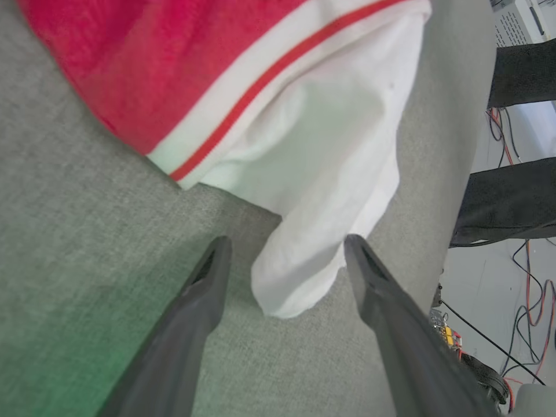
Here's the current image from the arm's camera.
Input: When you look at this picture and think about how far things are from the camera, which would you say is nearer, the point at 67,37 or the point at 244,202?
Output: The point at 67,37.
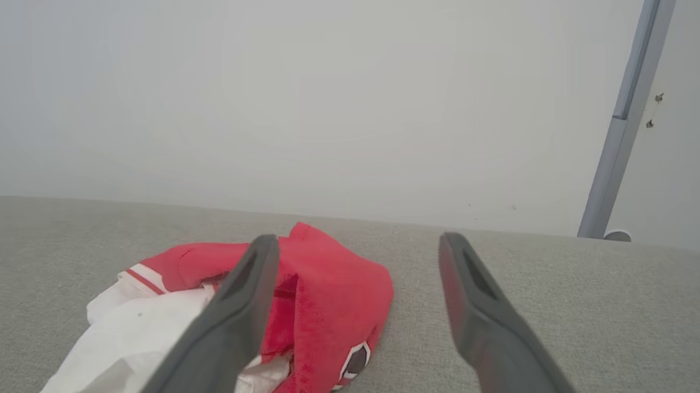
Input: When you look at this picture and think about how far things are from the camera, which would you say is nearer, the point at 129,371 or the point at 406,76?
Output: The point at 129,371.
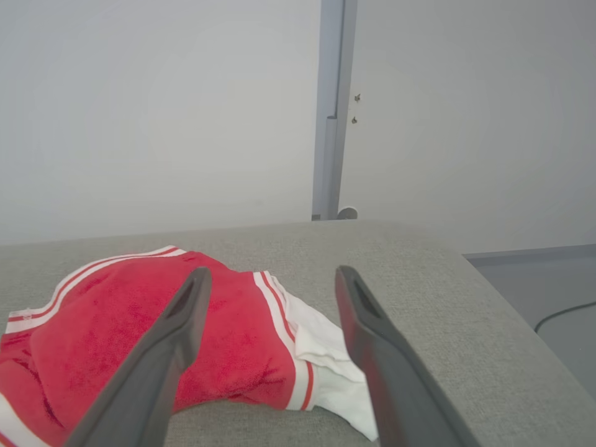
Input: When you look at this picture and think about how far things are from the camera, which would you say is nearer, the point at 305,72 or the point at 339,390?
Output: The point at 339,390.
